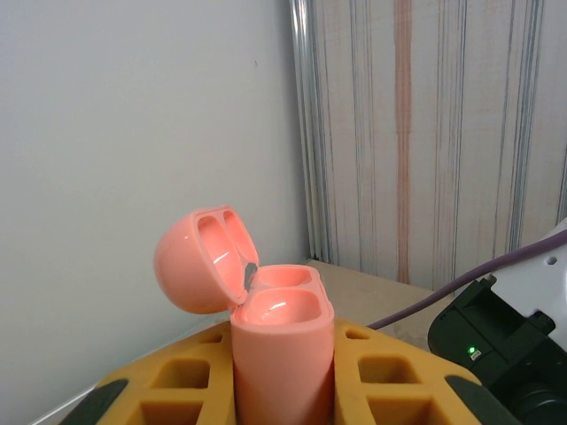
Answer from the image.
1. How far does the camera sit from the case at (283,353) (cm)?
about 6.1 cm
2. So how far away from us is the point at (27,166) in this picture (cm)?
about 53.6 cm
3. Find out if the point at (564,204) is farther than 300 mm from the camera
yes
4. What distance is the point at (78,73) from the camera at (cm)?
about 56.8 cm
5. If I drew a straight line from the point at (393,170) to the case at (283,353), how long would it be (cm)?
about 80.4 cm
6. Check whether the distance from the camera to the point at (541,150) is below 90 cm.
yes
